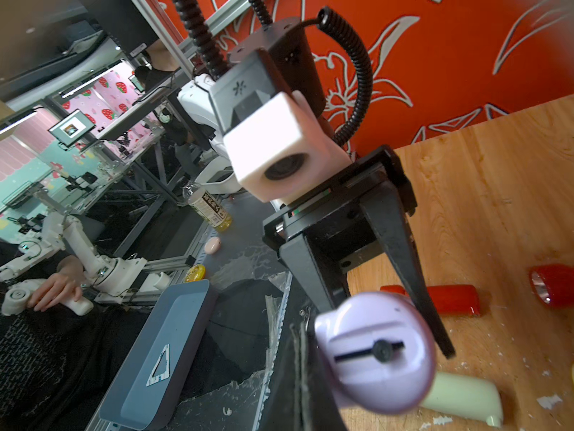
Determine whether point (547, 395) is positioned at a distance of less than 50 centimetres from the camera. Yes.
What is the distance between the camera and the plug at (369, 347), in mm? It's about 75 millimetres away.
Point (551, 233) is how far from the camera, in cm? Approximately 31.7 centimetres.
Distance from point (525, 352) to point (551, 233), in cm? Approximately 16.6 centimetres.
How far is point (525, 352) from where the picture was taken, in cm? Somewhere near 26.5 centimetres.
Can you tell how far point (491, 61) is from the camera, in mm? It's roughly 471 millimetres from the lens.
